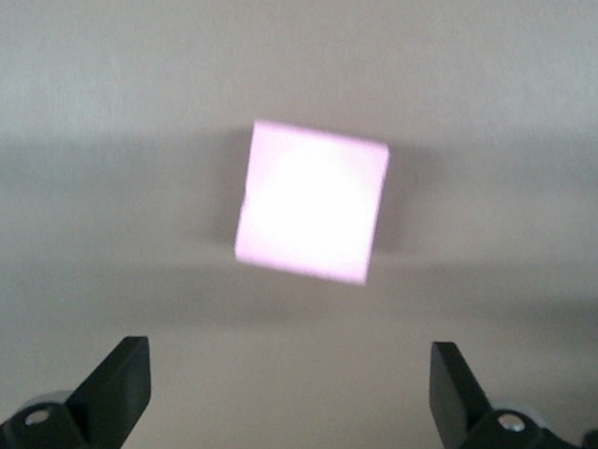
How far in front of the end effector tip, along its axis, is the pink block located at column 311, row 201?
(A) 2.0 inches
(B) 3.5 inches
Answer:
A
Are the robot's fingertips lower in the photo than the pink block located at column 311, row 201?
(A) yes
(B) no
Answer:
A
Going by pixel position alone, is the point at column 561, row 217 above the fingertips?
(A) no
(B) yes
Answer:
B
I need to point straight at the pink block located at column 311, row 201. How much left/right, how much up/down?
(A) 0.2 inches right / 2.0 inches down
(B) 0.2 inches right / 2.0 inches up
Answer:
B
